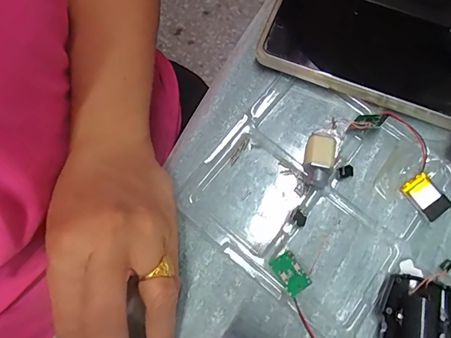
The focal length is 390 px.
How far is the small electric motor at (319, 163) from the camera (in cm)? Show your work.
Edges: (323, 132), (314, 186)
Actual size: about 3.9 cm
Size in the image = sqrt((323 - 314)^2 + (186 - 132)^2) = 55 px
Depth = focal length * actual size / size in the image = 390 * 3.9 / 55 = 27.7 cm
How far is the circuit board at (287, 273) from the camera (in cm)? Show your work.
Edges: (277, 254), (303, 290)
Actual size: about 2.9 cm
Size in the image = sqrt((303 - 277)^2 + (290 - 254)^2) = 44 px
Depth = focal length * actual size / size in the image = 390 * 2.9 / 44 = 25.7 cm
